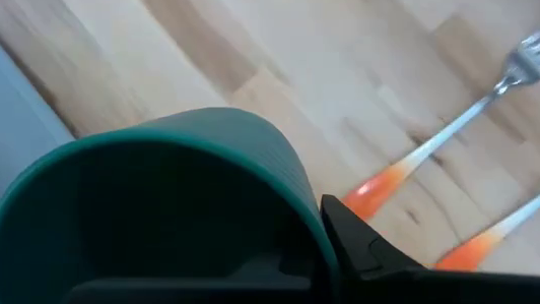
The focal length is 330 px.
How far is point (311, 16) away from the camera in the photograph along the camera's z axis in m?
0.23

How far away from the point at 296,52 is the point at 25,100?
187mm

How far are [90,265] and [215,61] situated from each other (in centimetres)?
16.1

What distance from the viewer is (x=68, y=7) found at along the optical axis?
253mm

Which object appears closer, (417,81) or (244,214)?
(244,214)

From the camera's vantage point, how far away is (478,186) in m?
0.20

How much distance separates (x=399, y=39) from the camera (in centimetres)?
21.7

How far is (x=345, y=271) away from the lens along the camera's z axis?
2.67 inches

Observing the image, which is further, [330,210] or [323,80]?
[323,80]

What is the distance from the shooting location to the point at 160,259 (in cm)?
12.8

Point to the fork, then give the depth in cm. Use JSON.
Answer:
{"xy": [497, 87], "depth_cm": 20.5}

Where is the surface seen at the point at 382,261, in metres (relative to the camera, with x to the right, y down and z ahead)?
(0.022, 0.021, 0.063)

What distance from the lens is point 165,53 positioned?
23.9 cm

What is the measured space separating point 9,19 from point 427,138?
32.2 cm

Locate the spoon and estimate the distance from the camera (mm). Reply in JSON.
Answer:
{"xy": [533, 209], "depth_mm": 197}

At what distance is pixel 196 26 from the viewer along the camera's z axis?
0.779 feet

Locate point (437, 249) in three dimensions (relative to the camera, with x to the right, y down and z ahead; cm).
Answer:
(10.7, 6.2, 20.4)

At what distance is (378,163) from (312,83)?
0.07 metres
